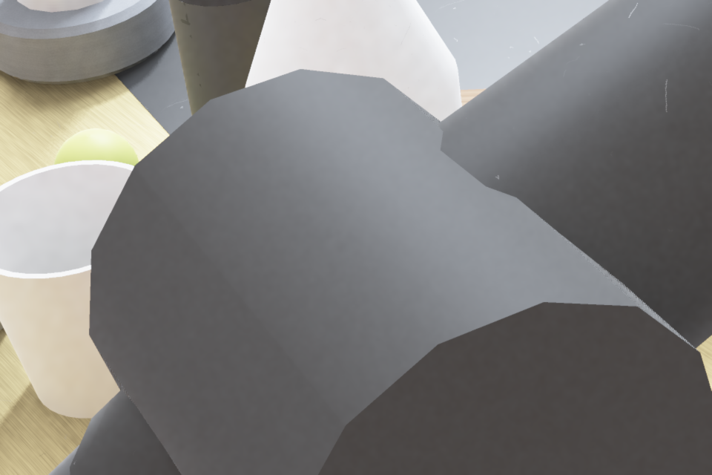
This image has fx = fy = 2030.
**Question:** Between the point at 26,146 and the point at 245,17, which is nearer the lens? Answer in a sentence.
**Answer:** Comparing the point at 245,17 and the point at 26,146, the smaller distance from the camera belongs to the point at 245,17.

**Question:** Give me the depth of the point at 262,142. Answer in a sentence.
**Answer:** The point at 262,142 appears at a camera distance of 44.0 cm.

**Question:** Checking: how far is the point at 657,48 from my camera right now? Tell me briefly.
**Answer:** The depth of the point at 657,48 is 45.3 cm.

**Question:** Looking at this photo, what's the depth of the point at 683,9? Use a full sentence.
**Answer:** The distance between the camera and the point at 683,9 comes out to 46.2 cm.

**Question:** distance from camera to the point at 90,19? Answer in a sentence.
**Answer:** The point at 90,19 lies at roughly 110.5 cm from the camera.

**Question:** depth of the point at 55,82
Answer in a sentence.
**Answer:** From the lens, the point at 55,82 is about 111.8 cm away.

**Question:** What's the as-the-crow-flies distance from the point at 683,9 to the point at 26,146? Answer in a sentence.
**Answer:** In the real scene, the point at 683,9 and the point at 26,146 are separated by 65.9 cm, point to point.

